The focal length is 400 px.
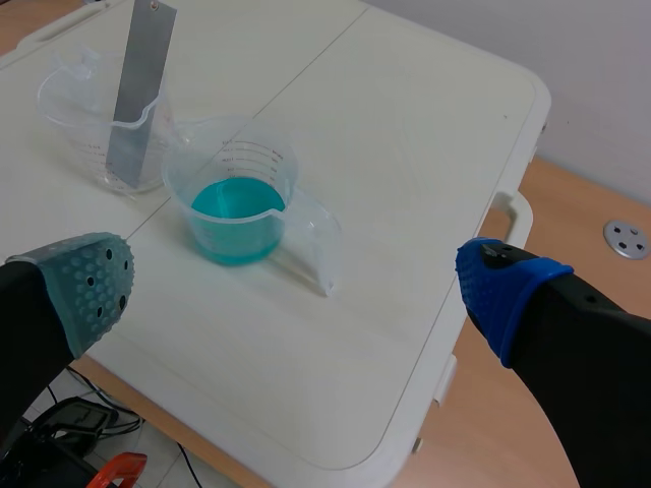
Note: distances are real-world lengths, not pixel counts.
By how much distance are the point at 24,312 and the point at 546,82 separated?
2.526 ft

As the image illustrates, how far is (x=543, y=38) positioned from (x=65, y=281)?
0.73 metres

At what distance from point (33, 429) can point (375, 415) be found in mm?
378

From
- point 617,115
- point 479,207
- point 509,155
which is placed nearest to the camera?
point 479,207

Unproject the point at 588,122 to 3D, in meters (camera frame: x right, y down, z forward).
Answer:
(0.441, -0.205, 0.674)

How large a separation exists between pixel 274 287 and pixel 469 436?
328 mm

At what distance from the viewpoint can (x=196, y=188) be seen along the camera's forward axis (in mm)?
328

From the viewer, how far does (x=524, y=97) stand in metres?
0.50

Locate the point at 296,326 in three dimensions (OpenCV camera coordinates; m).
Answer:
(-0.027, 0.068, 0.317)

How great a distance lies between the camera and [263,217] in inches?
10.53

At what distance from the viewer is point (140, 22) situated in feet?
1.00

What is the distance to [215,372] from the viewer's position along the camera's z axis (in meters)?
0.29

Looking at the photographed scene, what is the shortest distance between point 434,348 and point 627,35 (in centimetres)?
55.9

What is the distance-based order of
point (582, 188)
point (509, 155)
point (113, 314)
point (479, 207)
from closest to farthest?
point (113, 314) → point (479, 207) → point (509, 155) → point (582, 188)

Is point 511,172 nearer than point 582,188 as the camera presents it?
Yes

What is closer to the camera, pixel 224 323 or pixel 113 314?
pixel 113 314

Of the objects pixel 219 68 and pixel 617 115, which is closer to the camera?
pixel 219 68

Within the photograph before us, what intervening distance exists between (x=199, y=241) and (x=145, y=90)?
0.13m

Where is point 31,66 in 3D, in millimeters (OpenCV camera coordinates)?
(-324, -189, 424)

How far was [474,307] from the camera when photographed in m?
0.10

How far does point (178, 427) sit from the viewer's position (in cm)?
27.7

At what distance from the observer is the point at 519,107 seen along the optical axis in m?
0.49

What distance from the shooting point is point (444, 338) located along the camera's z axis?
32.8 centimetres
